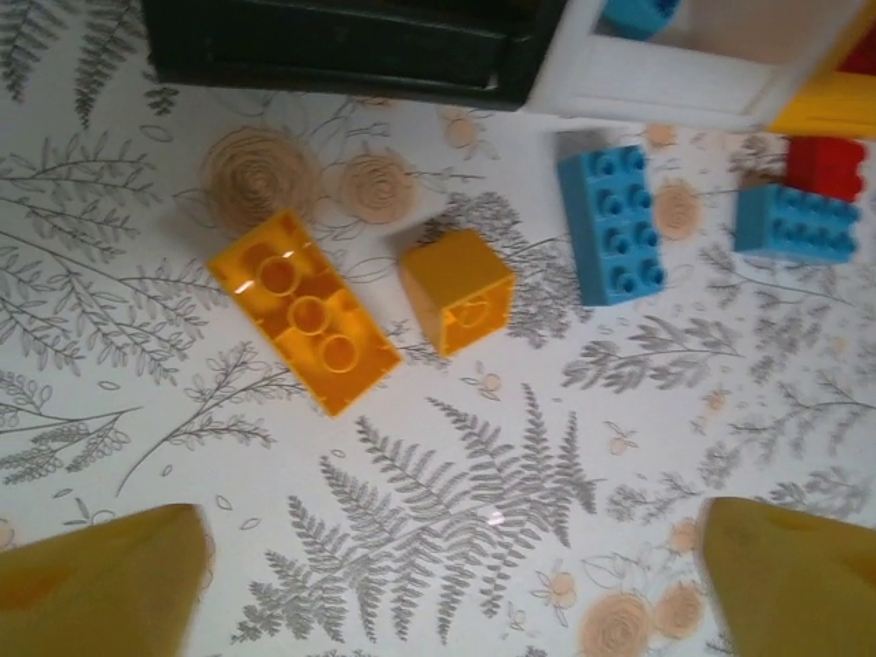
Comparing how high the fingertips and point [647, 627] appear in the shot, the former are higher.
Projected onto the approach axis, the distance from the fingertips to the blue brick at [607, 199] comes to 146mm.
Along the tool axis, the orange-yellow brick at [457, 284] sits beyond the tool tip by 106mm.
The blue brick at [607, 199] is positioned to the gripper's right.
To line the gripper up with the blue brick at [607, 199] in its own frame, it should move 64mm to the right and 26mm up.
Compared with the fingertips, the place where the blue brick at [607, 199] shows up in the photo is higher.
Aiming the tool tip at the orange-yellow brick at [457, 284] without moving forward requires 3mm to the right and 5mm up.
